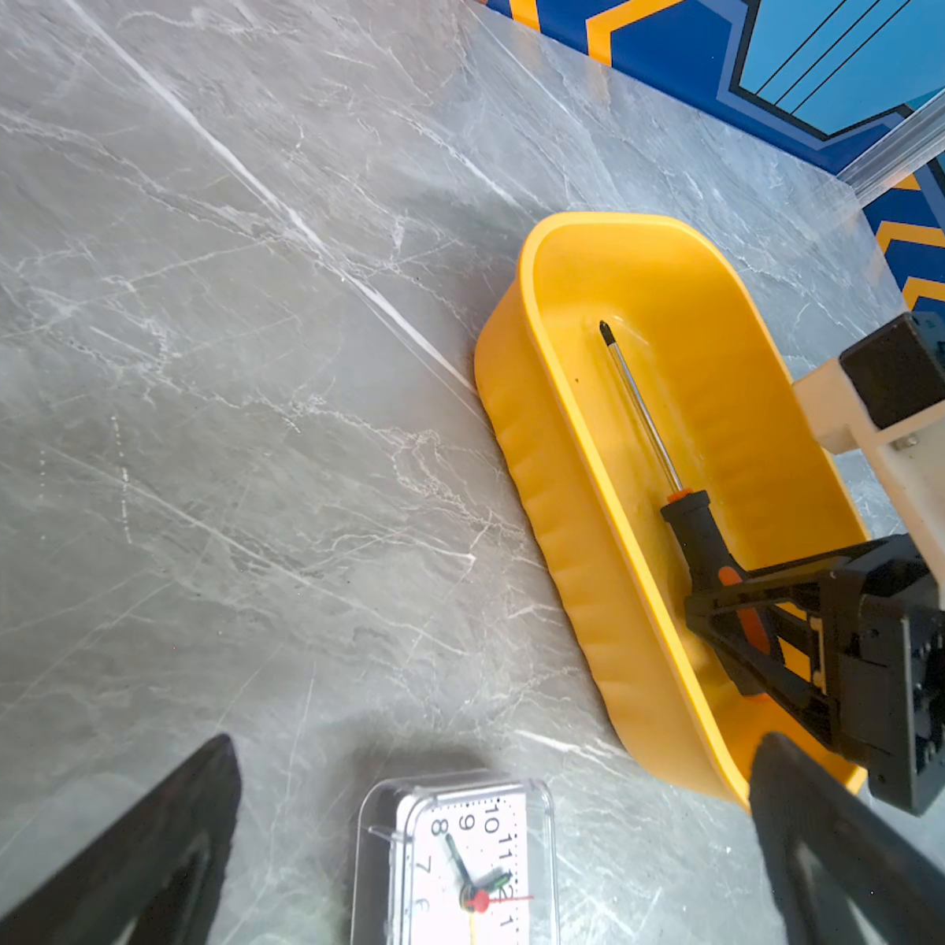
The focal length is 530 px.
The approach-axis offset between the TCP and the screwdriver is 0.146 m.
To grasp the screwdriver, the jaws have to slide right.
